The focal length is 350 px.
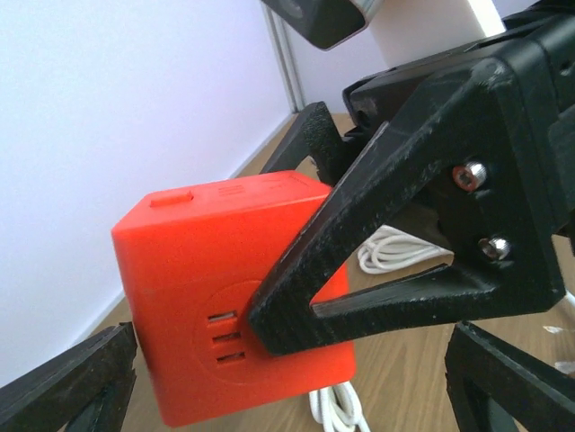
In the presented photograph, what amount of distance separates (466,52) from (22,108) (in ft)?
1.448

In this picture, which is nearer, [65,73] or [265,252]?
[265,252]

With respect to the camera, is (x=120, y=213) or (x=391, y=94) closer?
(x=391, y=94)

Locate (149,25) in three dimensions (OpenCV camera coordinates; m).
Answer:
(-0.188, -0.267, 0.481)

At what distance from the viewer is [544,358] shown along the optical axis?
0.294 meters

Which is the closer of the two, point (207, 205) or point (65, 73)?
point (207, 205)

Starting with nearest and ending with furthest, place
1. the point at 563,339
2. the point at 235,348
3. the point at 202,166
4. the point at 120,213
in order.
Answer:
the point at 235,348, the point at 563,339, the point at 120,213, the point at 202,166

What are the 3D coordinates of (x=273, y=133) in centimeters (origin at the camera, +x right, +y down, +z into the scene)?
(-2.7, -18.6, 76.3)

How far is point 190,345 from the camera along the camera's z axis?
0.091 m

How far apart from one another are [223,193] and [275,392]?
0.059m

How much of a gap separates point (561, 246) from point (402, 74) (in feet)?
1.203

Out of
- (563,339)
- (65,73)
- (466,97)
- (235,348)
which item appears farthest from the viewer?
(65,73)

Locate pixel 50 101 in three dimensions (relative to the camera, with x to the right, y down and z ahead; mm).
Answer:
(-267, -134, 396)

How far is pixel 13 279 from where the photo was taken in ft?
1.299

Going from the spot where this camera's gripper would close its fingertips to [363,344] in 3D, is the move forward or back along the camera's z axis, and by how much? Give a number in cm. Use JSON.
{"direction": "forward", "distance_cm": 25.2}

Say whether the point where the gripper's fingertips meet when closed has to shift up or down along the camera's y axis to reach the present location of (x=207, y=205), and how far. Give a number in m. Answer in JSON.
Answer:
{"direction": "up", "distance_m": 0.038}

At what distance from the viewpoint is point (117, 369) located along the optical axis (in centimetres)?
8.5

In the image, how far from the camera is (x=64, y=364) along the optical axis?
0.234 feet

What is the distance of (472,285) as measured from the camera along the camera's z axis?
0.301 ft

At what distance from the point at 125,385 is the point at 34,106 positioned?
0.412m

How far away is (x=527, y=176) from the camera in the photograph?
0.078 meters

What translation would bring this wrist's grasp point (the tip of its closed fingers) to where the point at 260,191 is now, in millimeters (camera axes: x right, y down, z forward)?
(-8, -42, 7)

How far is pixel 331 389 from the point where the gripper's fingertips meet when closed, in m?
0.234

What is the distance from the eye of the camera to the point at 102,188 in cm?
46.8

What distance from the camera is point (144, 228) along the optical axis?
82mm

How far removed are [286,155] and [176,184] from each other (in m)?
0.467
